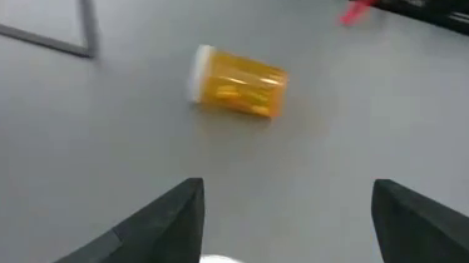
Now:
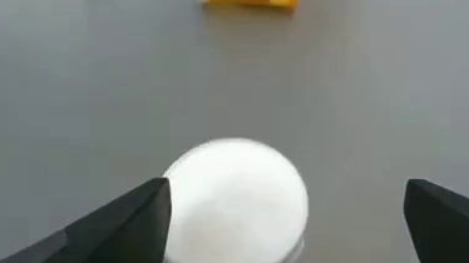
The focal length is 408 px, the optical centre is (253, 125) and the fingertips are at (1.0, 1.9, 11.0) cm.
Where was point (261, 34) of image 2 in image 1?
[242, 136]
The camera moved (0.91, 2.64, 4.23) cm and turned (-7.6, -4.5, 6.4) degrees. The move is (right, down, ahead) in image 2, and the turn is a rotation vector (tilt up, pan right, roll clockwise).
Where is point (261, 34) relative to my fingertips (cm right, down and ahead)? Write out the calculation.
Same point in image 1: (242, 136)
Lens distortion: small
Without the rotation = (242, 136) rotated by (7.6, 4.5, -6.4) degrees = (272, 81)
Disparity in y = 81 - 34 = 47 px
Pixels from centre = 81 - 125 = -44 px
Depth = (focal length * move down - pixels from centre * move ahead) / disparity = (408 * 2.64 - (-44) * 4.23) / 47 = (1077.12 - (-186.12)) / 47 = 1263.24 / 47 = 26.9 cm
Right of the camera = (x - centre x) * depth / focal length = (261 - 253) * 26.9 / 408 = 0.5 cm
Down from the camera = (y - centre y) * depth / focal length = (34 - 125) * 26.9 / 408 = -6.0 cm
Offset = (right, down, depth) - fingertips = (0.5, -6.0, 26.9) - (1.0, 1.9, 11.0) = (-0.5, -7.9, 15.9) cm
If I closed now, would that point be between the fingertips? no
